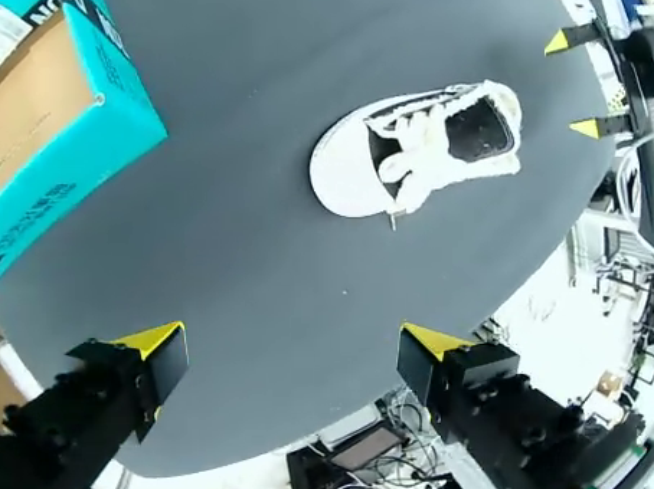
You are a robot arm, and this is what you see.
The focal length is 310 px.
Query: Does the surface at column 195, row 223 sit beyond the 0.2 metres mark from the camera? Reply YES or NO.
Result: YES
Query: Say the depth of the surface at column 115, row 273.
Result: Close to 0.265 metres.
Query: What's the depth to the surface at column 218, row 117?
Result: Around 0.262 metres.
Query: camera to the surface at column 189, row 327 distance pls
Result: Approximately 0.294 metres.
